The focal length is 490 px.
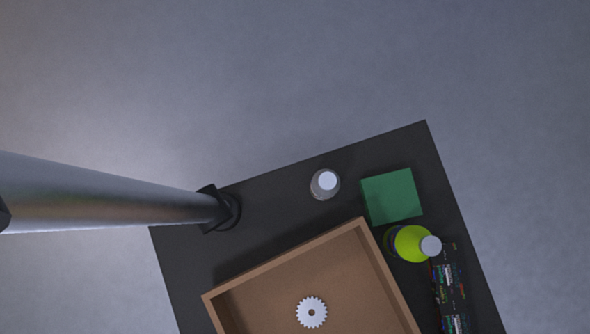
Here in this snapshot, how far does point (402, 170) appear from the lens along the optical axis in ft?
3.03

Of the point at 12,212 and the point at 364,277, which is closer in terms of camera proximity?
the point at 12,212

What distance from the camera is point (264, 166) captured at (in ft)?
5.14

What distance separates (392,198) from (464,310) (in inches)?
9.37

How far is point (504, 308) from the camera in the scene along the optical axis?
1512 millimetres

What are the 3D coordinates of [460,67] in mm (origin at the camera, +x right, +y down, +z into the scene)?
(541, -323, 1605)

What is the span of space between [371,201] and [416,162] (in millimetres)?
128

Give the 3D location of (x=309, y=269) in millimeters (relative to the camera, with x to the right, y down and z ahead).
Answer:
(27, 195, 933)

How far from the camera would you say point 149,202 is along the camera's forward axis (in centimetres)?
44.0

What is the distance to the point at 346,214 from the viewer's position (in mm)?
949

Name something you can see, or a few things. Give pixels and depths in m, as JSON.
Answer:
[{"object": "gear", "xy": [309, 318], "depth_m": 0.914}, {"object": "bottle", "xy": [324, 184], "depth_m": 0.806}, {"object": "box", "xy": [390, 197], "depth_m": 0.917}]

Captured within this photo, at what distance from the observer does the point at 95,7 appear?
1.63 m

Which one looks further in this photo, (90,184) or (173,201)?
(173,201)

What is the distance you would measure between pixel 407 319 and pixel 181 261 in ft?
1.40

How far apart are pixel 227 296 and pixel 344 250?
23.9 cm

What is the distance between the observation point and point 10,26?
1.62 m

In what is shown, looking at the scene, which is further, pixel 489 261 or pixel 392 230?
pixel 489 261

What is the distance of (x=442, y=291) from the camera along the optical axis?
892mm
